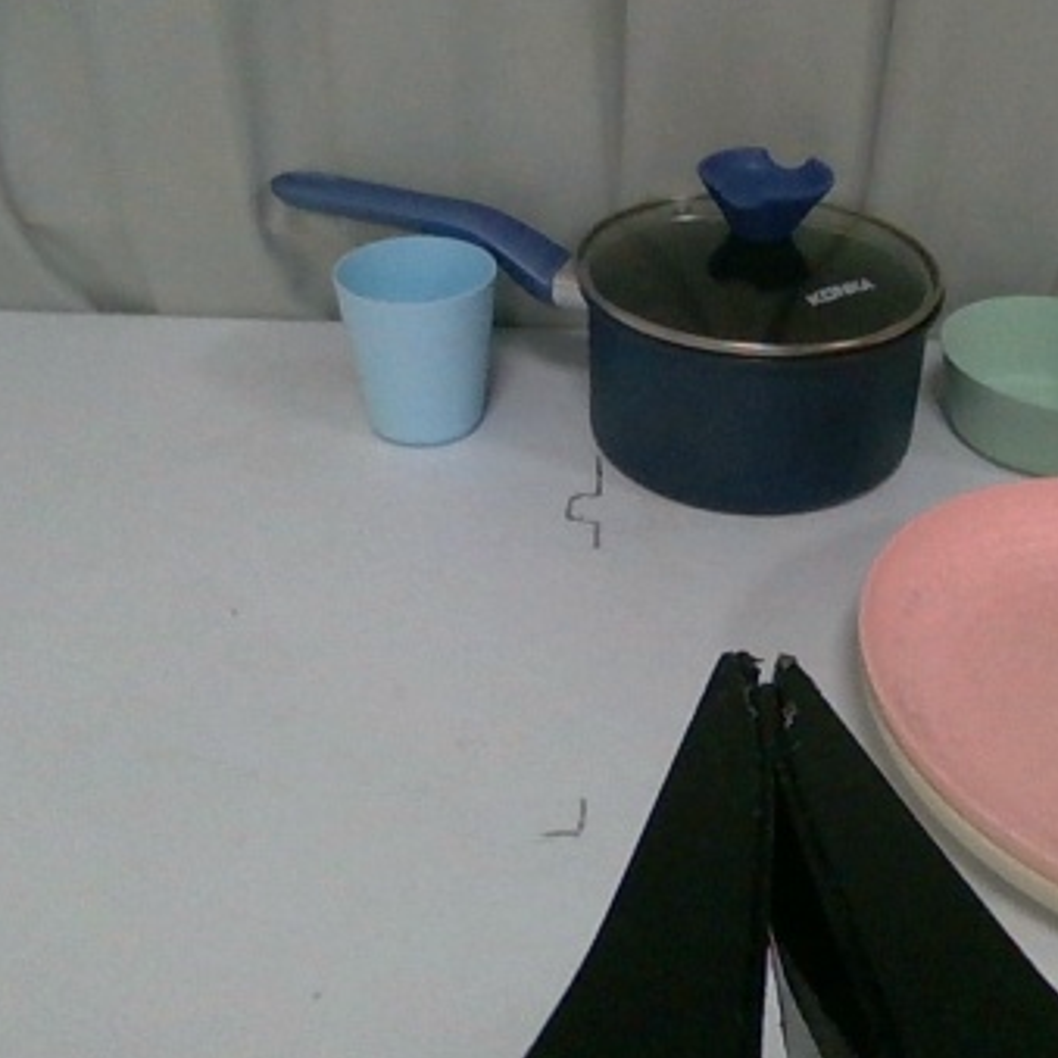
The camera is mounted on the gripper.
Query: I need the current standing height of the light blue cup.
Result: 0.084 m
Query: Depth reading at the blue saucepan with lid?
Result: 0.612 m
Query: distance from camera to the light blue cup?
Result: 0.554 m
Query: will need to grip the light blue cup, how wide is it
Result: 0.062 m
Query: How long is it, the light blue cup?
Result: 0.102 m
